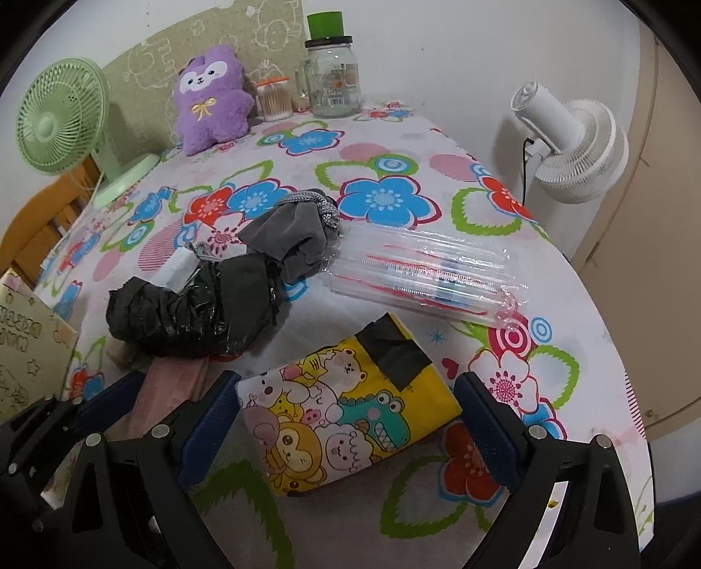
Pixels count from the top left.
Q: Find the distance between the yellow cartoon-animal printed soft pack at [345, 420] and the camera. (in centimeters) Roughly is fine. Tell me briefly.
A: Roughly 9 centimeters.
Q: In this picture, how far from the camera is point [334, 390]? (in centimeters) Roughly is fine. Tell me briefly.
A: Somewhere near 10 centimeters.
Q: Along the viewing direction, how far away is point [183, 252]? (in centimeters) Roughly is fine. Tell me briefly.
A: It's about 16 centimeters away.
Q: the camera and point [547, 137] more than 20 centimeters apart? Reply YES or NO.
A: YES.
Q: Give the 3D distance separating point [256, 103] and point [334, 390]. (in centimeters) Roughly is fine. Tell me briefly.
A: It comes to 51 centimeters.
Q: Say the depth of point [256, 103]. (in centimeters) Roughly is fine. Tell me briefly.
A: 37 centimeters or so.
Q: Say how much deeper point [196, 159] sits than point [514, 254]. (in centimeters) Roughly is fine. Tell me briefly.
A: 17 centimeters, approximately.
